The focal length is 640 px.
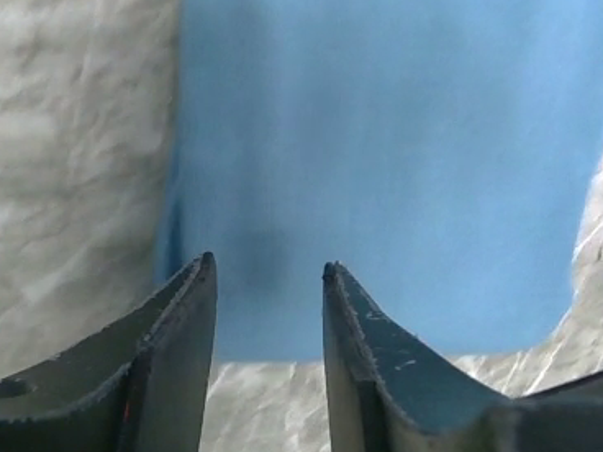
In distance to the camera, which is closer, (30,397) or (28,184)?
(30,397)

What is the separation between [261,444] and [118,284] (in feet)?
0.298

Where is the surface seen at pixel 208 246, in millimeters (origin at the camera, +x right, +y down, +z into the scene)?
(-29, 6, 199)

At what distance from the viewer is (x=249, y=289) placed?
0.699ft

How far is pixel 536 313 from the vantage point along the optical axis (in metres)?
0.297

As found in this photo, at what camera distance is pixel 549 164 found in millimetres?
270

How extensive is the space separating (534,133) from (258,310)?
13.4cm

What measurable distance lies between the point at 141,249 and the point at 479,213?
0.137 m

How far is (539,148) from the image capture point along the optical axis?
264 millimetres

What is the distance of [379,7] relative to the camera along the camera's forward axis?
20.2 cm

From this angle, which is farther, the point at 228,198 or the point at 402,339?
the point at 228,198

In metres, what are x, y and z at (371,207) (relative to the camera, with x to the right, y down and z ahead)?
(0.025, -0.007, 0.228)

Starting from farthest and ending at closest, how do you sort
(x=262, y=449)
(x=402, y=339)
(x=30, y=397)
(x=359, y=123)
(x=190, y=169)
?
(x=262, y=449), (x=359, y=123), (x=190, y=169), (x=402, y=339), (x=30, y=397)

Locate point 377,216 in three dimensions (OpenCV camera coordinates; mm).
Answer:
(27, -3, 231)

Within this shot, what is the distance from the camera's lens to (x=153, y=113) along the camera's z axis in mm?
177

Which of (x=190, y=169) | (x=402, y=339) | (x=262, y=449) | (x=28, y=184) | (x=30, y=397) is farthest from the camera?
(x=262, y=449)

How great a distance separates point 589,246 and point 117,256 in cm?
22.5

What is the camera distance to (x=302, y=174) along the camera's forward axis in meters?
0.209

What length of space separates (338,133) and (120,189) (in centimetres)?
7.3

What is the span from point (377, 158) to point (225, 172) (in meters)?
0.057

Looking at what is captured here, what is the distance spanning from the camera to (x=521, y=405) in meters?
0.035

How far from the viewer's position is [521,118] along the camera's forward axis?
253mm
